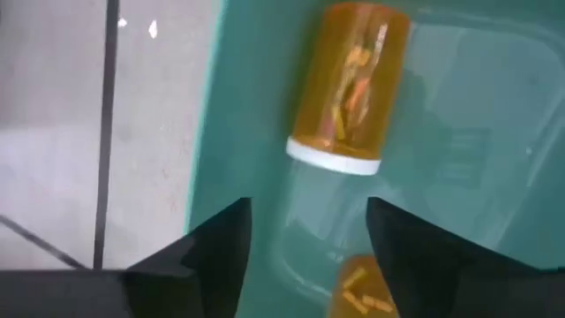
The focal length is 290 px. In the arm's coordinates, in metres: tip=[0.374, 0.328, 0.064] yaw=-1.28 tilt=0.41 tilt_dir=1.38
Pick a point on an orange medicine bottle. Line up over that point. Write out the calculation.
Orange medicine bottle: pixel (336, 140)
Spot straight below the gripper: (339, 179)
Error right in the image ≈ 0.006 m
Error up in the image ≈ 0.025 m
Image right, in the arm's axes = (cos(yaw), sin(yaw)) = (cos(-1.28), sin(-1.28)) = (0.287, -0.958)
Image up, in the arm's axes = (-sin(yaw), cos(yaw)) = (0.958, 0.287)
Move = error right × image right + error up × image up = 0.006 × (0.287, -0.958) + 0.025 × (0.958, 0.287) = (0.026, 0.001) m
New position = tip + move = (0.374, 0.328) + (0.026, 0.001) = (0.400, 0.329) m
Distance to move = √(0.026² + 0.001²) = 0.026 m
Lined up to begin with (within 0.02 m)? 0.026 ≥ 0.02, so no
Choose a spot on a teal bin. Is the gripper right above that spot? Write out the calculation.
Teal bin: pixel (471, 172)
Spot straight below the gripper: (339, 179)
Error right in the image ≈ 0.065 m
Error up in the image ≈ 0.009 m
Image right, in the arm's axes = (cos(yaw), sin(yaw)) = (cos(-1.28), sin(-1.28)) = (0.287, -0.958)
Image up, in the arm's axes = (-sin(yaw), cos(yaw)) = (0.958, 0.287)
Move = error right × image right + error up × image up = 0.065 × (0.287, -0.958) + 0.009 × (0.958, 0.287) = (0.027, -0.060) m
New position = tip + move = (0.374, 0.328) + (0.027, -0.060) = (0.401, 0.268) m
Distance to move = √(0.027² + (-0.060)²) = 0.066 m
Lined up (within 0.02 m)? 0.066 ≥ 0.02, so no
